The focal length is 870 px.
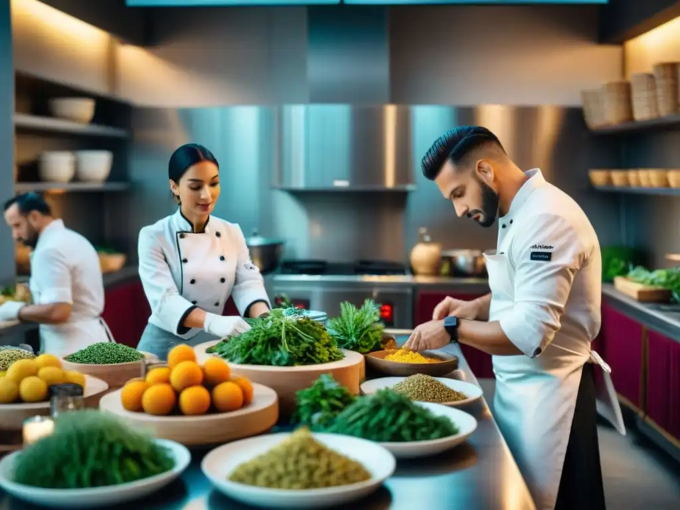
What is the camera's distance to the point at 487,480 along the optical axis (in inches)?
71.8

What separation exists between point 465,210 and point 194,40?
4.77 m

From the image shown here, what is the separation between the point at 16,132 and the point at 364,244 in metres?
2.73

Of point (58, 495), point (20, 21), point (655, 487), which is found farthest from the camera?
point (20, 21)

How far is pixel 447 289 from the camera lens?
5.93 m

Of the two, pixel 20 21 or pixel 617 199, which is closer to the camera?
pixel 20 21

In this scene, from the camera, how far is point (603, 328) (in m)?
5.77

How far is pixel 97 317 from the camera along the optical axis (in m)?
4.44

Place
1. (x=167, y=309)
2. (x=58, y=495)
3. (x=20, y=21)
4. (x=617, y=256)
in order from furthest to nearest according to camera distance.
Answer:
(x=617, y=256) → (x=20, y=21) → (x=167, y=309) → (x=58, y=495)

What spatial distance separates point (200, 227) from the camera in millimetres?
3117

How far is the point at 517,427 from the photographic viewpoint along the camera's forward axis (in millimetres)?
2756

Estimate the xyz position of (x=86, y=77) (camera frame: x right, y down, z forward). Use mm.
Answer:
(-1891, -1326, 6473)

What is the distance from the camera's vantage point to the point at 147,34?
701cm

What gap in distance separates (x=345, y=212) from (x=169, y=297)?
387 centimetres

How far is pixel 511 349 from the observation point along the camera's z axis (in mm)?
2539

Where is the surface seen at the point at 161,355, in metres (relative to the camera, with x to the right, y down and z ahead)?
(-0.68, 0.38, 3.30)

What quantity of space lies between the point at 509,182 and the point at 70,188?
3.59 m

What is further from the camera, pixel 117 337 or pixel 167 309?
pixel 117 337

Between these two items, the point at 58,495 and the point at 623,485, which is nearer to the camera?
the point at 58,495

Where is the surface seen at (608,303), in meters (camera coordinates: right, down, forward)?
(1.75, 0.32, 5.64)

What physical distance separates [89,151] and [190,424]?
459 cm

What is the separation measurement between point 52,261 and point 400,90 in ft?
11.9

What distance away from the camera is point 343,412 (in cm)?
196
